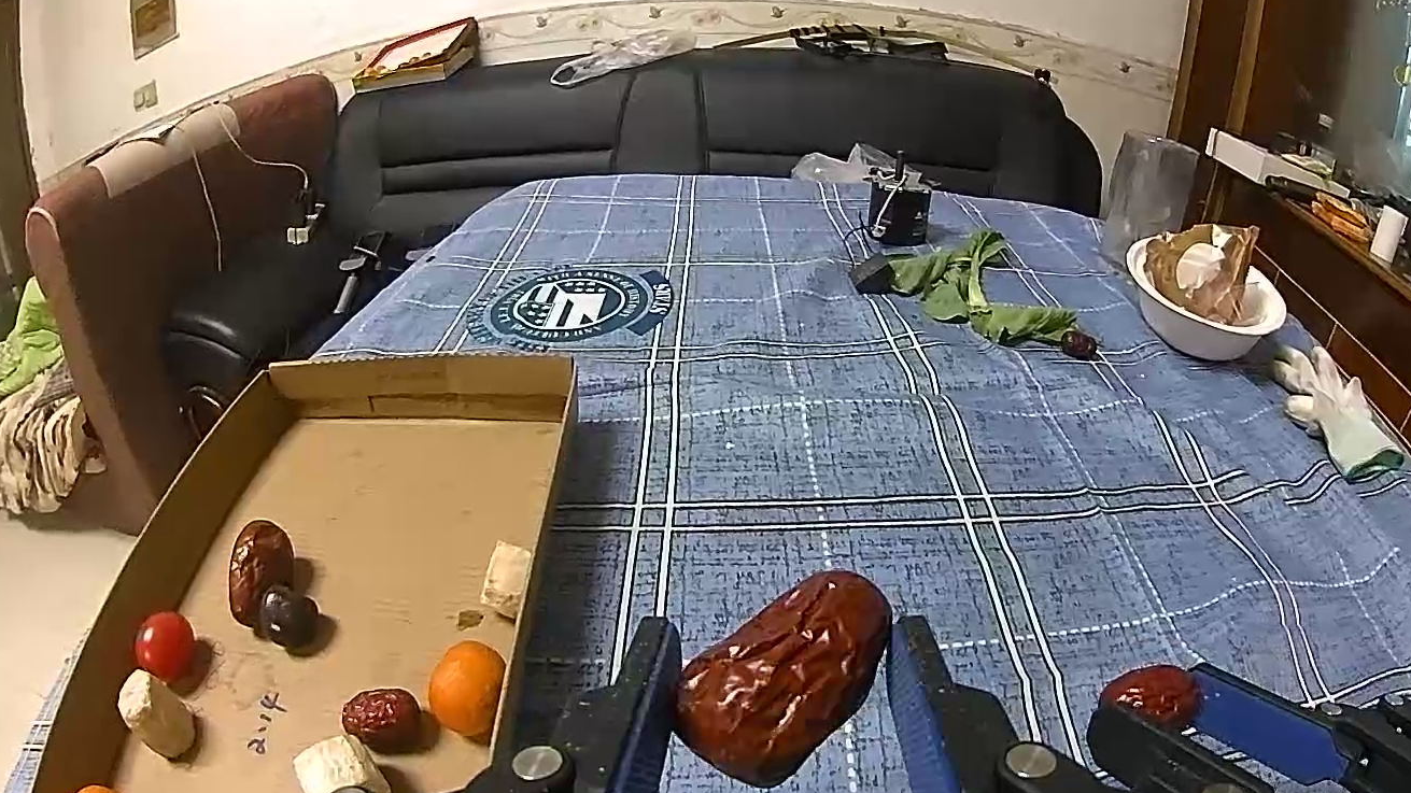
Which side edge of the image is the white glove not nearer to than the dark round fruit at (288, 619), right or left?
Left
For a vector drawn from the white glove to the dark round fruit at (288, 619) in image coordinates, does its horizontal component point right or left?
Left
Splitting the image down the middle, would the left piece hold less or more of the blue plaid cloth at (1077, 521) than the right piece?
Less
